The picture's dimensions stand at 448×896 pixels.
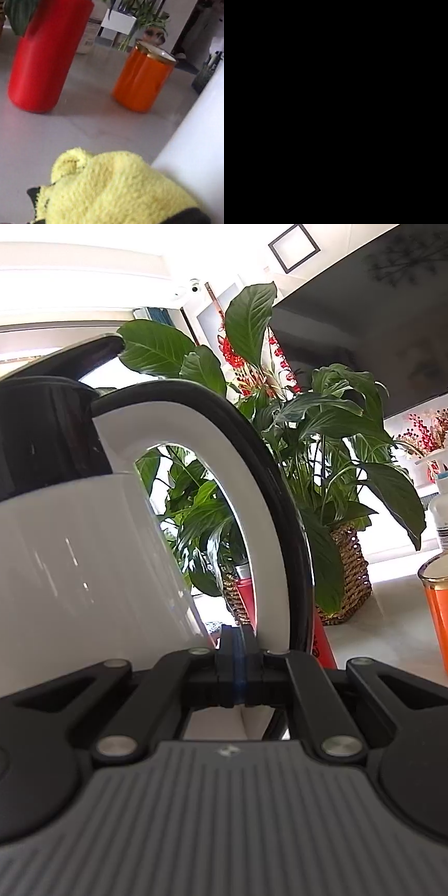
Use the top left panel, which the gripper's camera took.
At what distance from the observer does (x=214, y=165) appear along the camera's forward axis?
3.77 inches

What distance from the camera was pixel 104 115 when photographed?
1.174 feet

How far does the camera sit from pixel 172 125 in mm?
432

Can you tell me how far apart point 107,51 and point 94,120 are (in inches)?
14.35

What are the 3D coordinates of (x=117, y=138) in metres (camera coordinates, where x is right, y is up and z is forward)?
(0.007, -0.034, 0.323)

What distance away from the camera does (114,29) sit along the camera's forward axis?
2176 millimetres

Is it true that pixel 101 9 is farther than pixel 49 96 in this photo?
Yes

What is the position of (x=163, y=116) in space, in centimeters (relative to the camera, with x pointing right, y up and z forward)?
(9.6, -0.7, 45.0)

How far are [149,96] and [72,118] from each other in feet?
0.470

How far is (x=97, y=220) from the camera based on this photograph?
7.5 cm

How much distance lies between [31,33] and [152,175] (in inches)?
8.45

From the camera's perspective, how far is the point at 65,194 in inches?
3.42

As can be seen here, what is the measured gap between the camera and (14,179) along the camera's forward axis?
7.84 inches

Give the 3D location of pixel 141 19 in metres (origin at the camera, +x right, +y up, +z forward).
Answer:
(0.297, 0.916, 2.315)

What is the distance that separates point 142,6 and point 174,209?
248.0 cm

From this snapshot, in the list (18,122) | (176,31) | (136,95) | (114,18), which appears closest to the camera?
(18,122)

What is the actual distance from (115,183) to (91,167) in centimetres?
1.2

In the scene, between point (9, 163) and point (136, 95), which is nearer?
point (9, 163)

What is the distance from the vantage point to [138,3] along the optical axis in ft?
7.435

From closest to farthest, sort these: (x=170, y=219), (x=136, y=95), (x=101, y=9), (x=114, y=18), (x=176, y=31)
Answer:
(x=170, y=219), (x=136, y=95), (x=101, y=9), (x=114, y=18), (x=176, y=31)

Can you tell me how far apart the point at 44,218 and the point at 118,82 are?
1.102 ft

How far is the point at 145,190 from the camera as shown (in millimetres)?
82
